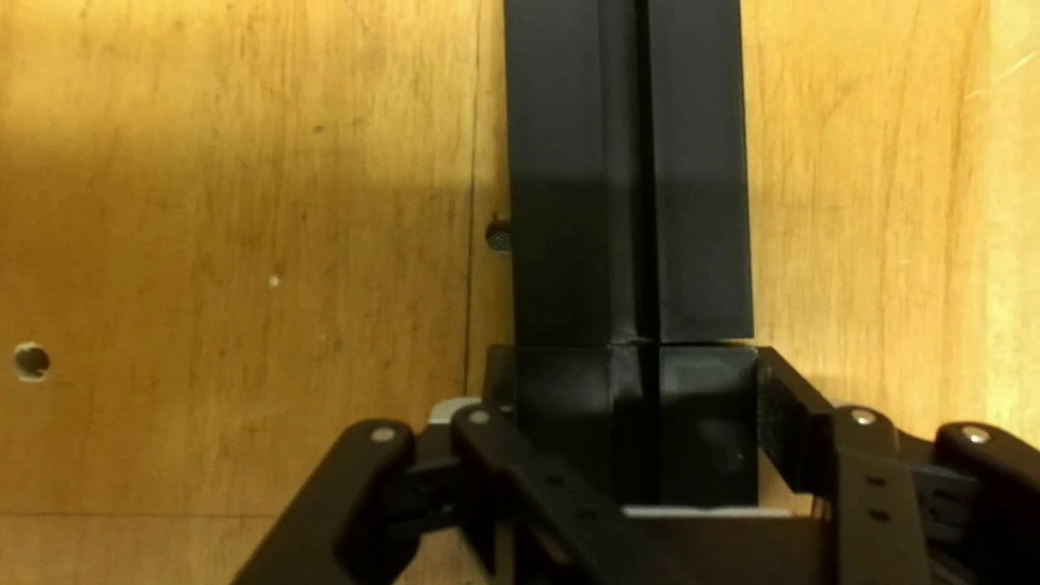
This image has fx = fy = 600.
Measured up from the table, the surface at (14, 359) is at 0.0 centimeters.
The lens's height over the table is 16.9 centimeters.
